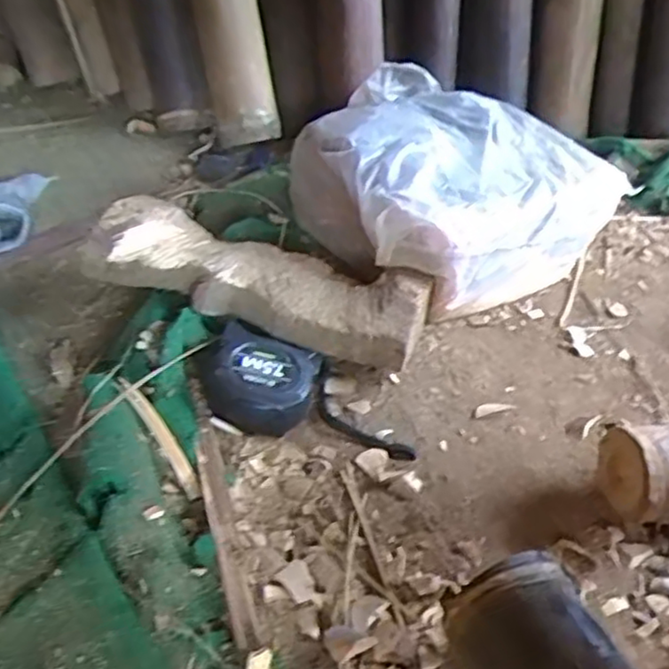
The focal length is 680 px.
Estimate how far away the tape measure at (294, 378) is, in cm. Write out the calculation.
Opposite edges: (195, 359), (415, 454)
Actual size ≈ 18.9 cm
Size in pixels = sqrt((415 - 195)^2 + (454 - 359)^2) = 240 px
Distance = focal length * actual size / size in pixels = 680 * 18.9 / 240 = 53.5 cm
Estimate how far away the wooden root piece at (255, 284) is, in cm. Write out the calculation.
Opposite edges: (88, 235), (422, 330)
Actual size ≈ 31.0 cm
Size in pixels = sqrt((422 - 88)^2 + (330 - 235)^2) = 347 px
Distance = focal length * actual size / size in pixels = 680 * 31.0 / 347 = 60.7 cm
